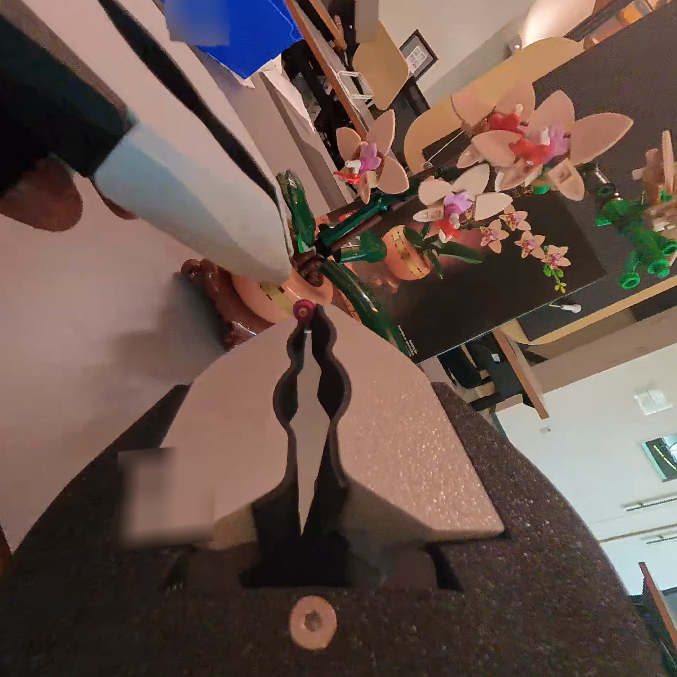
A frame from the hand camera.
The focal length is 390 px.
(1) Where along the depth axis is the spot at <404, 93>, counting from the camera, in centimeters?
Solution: Around 273 cm.
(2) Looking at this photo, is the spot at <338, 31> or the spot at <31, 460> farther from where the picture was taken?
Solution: I'd go with the spot at <338, 31>.
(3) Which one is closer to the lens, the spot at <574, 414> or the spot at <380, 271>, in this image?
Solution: Closer: the spot at <380, 271>
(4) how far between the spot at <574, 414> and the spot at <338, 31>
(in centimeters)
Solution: The distance is about 418 cm.
